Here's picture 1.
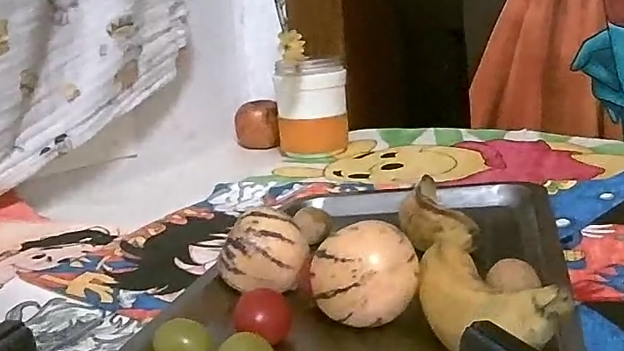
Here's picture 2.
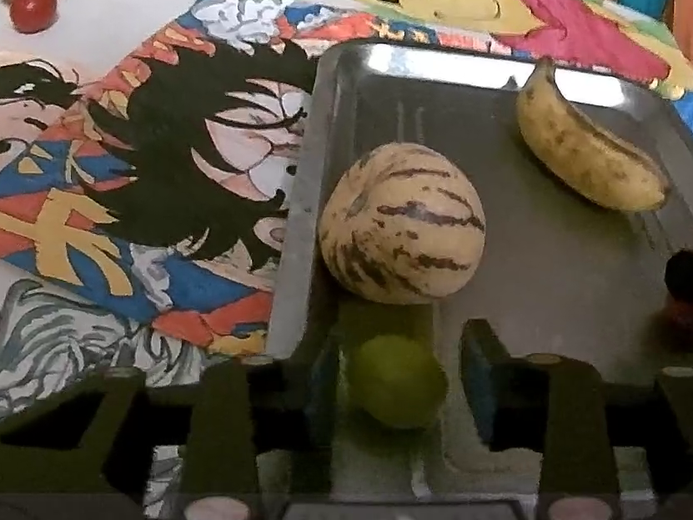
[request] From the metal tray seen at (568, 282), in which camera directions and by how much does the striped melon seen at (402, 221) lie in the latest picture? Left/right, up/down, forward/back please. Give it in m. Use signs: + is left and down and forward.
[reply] [+0.064, -0.027, -0.052]
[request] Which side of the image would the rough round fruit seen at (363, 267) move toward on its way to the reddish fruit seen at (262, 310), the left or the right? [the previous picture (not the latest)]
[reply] left
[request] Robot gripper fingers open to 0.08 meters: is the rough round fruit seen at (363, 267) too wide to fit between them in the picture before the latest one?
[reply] No
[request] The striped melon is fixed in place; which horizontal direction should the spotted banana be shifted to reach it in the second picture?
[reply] left
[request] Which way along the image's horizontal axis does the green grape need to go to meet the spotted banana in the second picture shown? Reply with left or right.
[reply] right
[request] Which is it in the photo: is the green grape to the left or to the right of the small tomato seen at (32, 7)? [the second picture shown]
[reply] right
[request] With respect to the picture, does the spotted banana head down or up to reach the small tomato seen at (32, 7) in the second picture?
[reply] up
